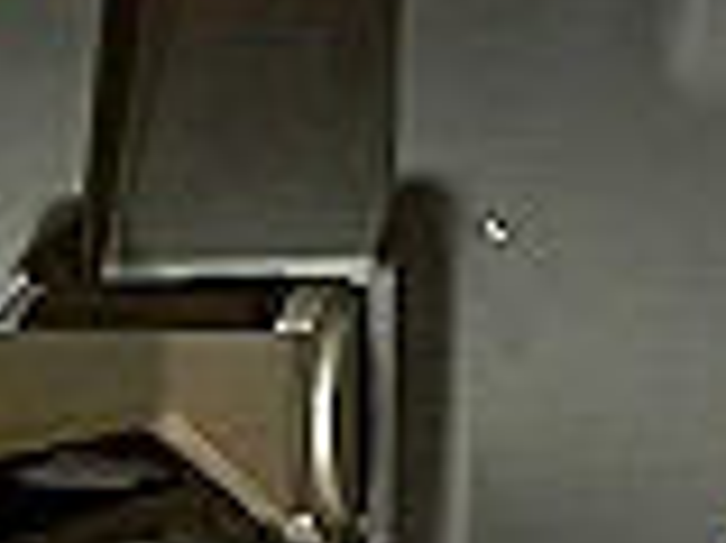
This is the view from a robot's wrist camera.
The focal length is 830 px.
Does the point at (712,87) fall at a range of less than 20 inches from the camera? Yes.
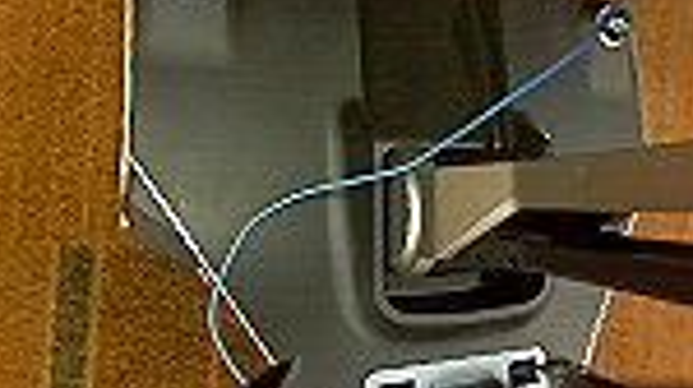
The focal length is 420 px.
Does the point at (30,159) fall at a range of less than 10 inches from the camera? No.
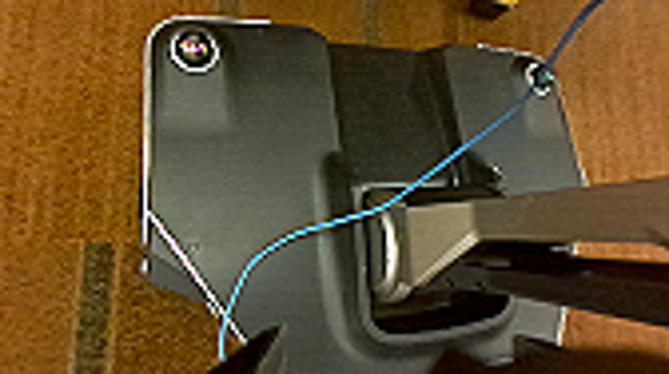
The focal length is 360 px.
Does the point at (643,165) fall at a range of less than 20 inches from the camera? No.
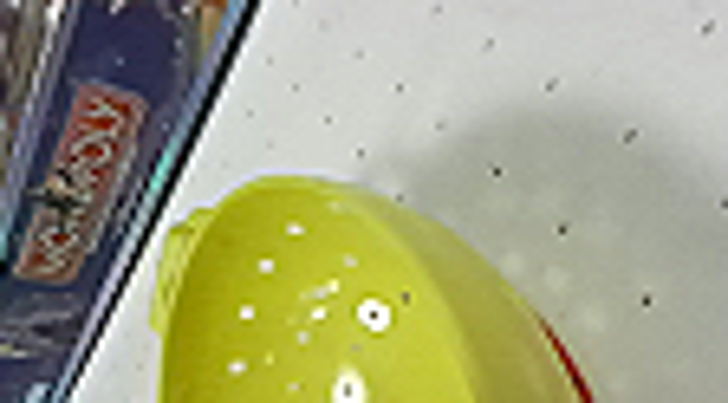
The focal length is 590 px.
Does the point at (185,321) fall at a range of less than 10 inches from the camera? Yes.
